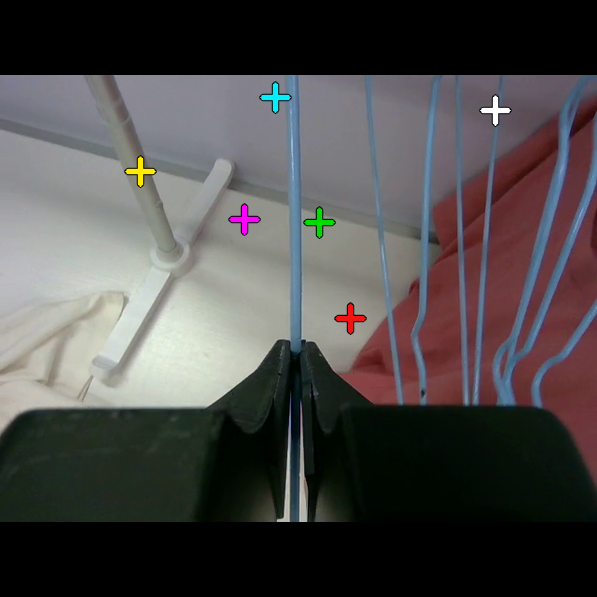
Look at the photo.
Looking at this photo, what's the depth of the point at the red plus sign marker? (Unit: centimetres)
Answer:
Approximately 52.7 cm.
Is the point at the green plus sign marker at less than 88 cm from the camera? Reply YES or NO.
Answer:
YES.
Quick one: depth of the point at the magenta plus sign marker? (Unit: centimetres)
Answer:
Approximately 57.9 cm.
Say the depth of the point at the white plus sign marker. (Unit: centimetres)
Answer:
Approximately 40.8 cm.
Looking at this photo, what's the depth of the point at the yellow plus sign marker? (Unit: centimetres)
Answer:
Approximately 35.4 cm.
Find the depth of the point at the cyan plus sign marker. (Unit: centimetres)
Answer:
Approximately 46.4 cm.
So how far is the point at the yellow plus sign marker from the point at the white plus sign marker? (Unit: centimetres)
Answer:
Approximately 38.9 cm.
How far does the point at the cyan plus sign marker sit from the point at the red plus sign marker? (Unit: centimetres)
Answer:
Approximately 30.9 cm.
